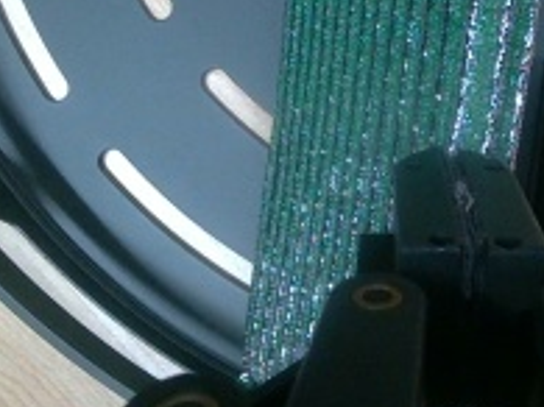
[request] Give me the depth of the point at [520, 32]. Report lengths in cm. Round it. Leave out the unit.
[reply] 10
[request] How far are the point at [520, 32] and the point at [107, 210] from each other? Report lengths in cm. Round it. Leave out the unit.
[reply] 14
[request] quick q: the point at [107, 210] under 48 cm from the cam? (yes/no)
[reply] yes
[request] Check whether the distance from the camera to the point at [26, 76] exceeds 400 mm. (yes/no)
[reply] no
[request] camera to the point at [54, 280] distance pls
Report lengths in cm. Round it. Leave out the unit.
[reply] 21
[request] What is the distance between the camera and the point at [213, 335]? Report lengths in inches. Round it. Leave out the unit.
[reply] 8
